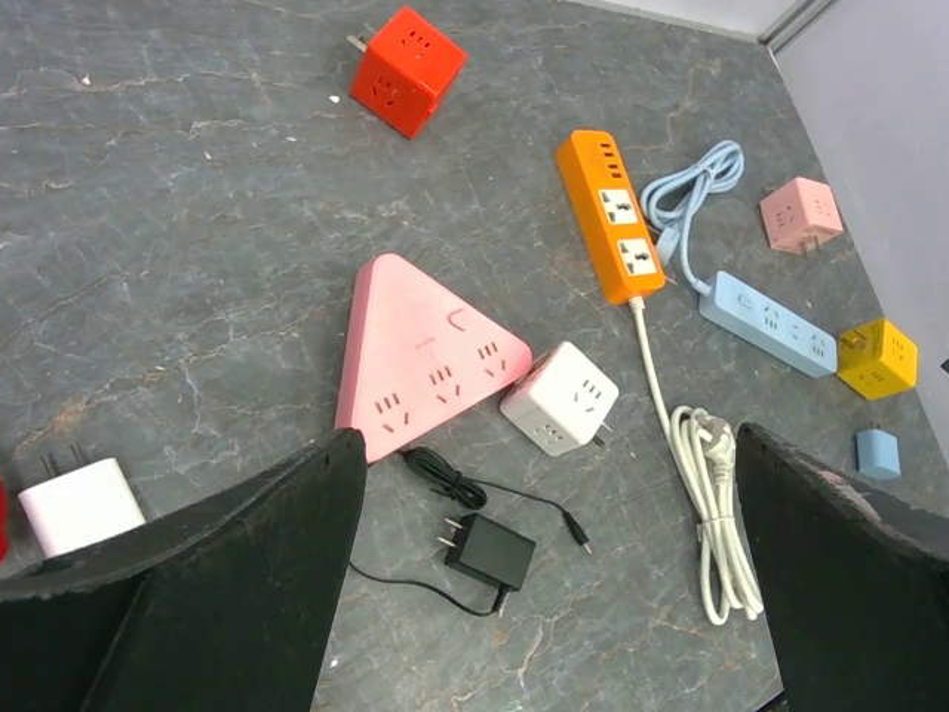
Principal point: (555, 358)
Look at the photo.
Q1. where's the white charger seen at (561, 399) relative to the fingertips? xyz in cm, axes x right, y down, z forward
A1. 0.6, 1.0, 29.3

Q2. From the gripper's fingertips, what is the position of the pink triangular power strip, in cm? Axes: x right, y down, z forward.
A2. -7.9, -2.0, 27.5

